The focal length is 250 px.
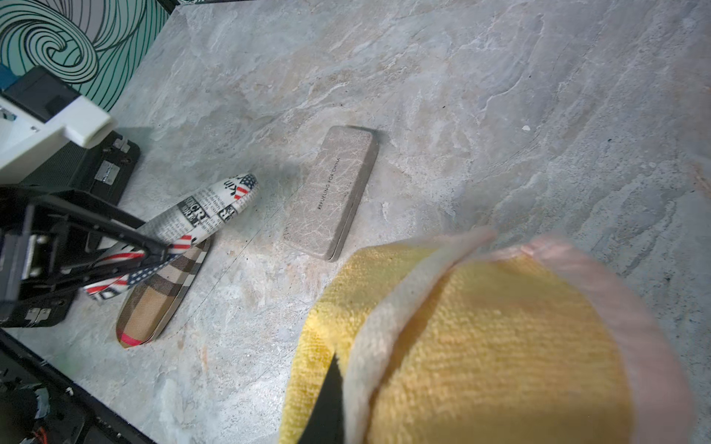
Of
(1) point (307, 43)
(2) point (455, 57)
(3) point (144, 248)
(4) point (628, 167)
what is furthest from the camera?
(1) point (307, 43)

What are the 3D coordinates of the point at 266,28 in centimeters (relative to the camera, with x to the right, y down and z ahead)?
(-19.4, -36.3, 50.5)

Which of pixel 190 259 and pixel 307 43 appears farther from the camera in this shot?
pixel 307 43

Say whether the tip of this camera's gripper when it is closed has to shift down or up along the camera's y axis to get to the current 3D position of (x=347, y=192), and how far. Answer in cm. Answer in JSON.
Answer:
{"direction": "up", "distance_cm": 8.2}

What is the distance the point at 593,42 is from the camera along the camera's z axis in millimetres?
328

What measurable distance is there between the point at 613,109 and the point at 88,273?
54.1cm

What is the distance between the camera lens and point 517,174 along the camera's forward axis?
0.973ft

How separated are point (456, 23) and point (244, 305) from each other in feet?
1.631

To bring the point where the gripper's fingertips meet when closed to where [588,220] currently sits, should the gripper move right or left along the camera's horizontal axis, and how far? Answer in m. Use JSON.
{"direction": "right", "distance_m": 0.236}

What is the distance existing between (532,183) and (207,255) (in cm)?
43.8

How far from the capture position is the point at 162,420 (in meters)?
0.305

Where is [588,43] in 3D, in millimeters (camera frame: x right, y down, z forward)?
(301, -219, 330)

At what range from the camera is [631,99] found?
0.294 m

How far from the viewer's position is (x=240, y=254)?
34.8cm

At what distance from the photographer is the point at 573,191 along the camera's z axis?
0.908 feet

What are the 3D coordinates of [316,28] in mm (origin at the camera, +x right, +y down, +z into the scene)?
(-86, -336, 468)

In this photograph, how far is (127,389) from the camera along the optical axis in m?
0.330

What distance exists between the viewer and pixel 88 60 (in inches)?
21.58

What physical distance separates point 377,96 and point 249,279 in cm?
30.9

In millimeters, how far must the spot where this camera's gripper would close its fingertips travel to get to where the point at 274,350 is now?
241

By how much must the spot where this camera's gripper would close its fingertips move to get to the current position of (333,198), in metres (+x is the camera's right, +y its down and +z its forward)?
(-0.039, -0.075, 0.209)

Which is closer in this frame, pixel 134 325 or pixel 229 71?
pixel 134 325

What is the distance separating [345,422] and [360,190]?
0.269 m

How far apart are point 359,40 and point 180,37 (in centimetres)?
45.2

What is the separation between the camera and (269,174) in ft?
1.254

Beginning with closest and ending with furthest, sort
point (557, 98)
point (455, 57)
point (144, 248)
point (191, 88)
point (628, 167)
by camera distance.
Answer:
point (144, 248) → point (628, 167) → point (557, 98) → point (455, 57) → point (191, 88)

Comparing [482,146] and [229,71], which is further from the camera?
[229,71]
